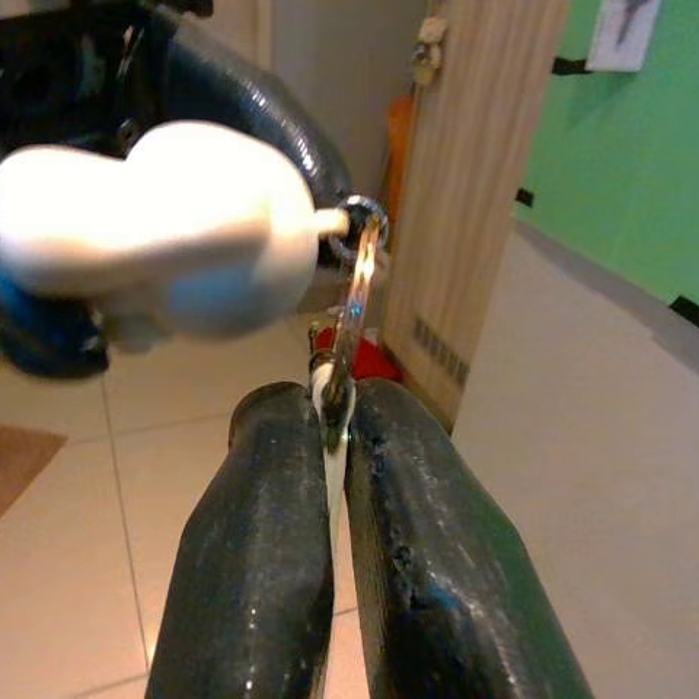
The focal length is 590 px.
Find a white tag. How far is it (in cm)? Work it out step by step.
Location: (625, 25)
Opposite edges: (595, 27), (649, 41)
Size in the image = √((649 - 595)² + (41 - 27)²) = 56 px
Physical size ≈ 5.0 cm
Distance from the camera = focal length × physical size / size in the image = 590 × 5.0 / 56 = 52.7 cm
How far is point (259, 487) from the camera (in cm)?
6.5
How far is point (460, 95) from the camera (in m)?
1.01
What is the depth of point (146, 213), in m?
0.06
